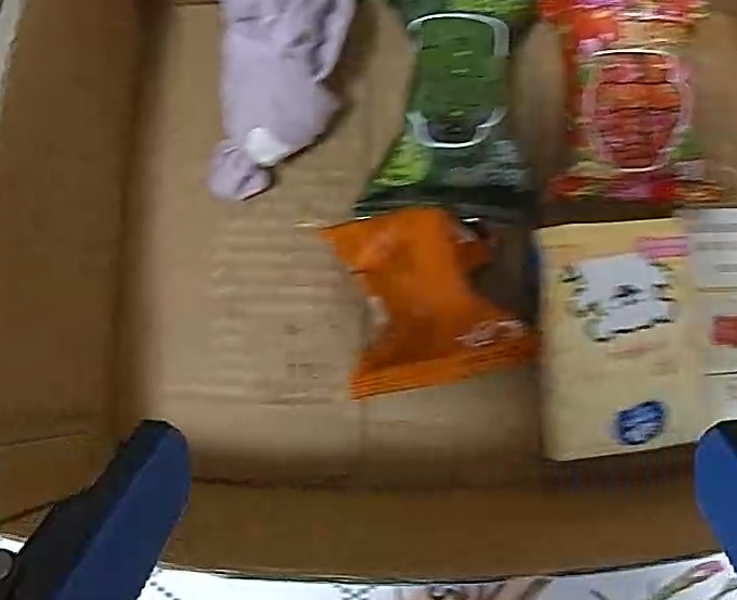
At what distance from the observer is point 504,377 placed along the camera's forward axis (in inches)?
11.53

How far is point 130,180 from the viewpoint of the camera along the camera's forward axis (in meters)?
0.310

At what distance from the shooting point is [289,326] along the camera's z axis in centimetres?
30.0

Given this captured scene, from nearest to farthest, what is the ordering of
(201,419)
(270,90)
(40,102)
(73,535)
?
(73,535)
(40,102)
(270,90)
(201,419)

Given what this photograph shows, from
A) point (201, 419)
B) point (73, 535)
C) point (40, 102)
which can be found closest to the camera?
point (73, 535)

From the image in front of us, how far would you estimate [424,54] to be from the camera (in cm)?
26.5

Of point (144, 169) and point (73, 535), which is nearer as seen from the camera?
point (73, 535)

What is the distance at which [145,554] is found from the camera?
98 millimetres

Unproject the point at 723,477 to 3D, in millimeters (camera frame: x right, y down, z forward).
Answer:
(58, 31, 97)

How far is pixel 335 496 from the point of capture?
0.914 ft

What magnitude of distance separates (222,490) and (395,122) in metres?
0.186

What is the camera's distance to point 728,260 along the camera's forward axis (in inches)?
10.77

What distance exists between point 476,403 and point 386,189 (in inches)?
4.03

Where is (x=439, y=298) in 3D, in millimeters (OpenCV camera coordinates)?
(26, 0, 246)

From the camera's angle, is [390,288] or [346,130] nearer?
[390,288]

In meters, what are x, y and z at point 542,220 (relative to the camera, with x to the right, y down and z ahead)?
(0.077, -0.035, 0.286)

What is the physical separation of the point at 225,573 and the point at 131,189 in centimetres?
19.8

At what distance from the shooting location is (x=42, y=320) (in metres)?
0.240

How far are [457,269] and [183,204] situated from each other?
13.9 cm

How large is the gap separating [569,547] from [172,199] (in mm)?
231

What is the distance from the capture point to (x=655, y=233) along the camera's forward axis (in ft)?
0.818

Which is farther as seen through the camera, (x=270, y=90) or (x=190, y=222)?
(x=190, y=222)

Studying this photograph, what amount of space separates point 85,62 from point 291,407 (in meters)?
0.178
